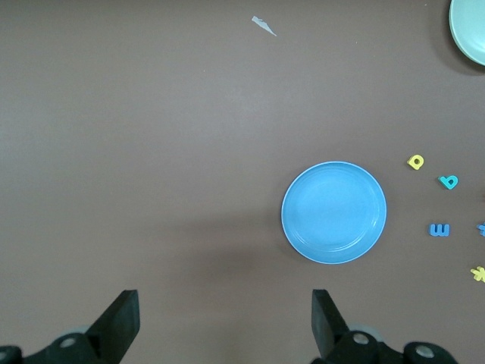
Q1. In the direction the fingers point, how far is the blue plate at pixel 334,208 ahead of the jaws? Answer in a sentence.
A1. Along the tool axis, the blue plate at pixel 334,208 sits beyond the tool tip by 40.4 cm.

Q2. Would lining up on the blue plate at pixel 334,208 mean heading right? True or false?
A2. true

